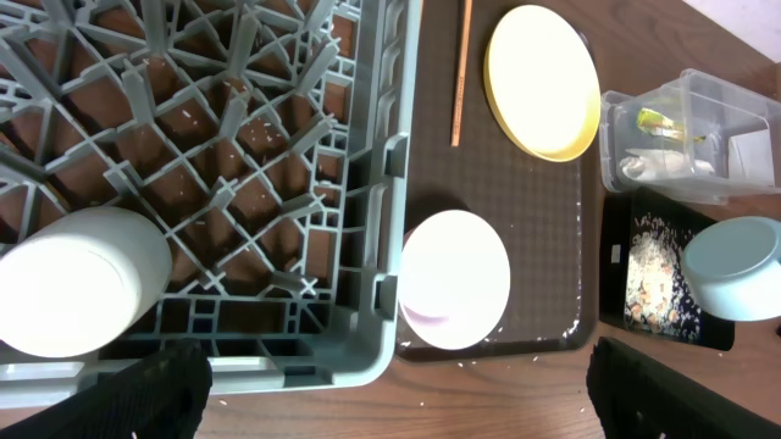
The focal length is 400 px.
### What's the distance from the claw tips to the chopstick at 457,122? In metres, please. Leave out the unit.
0.349

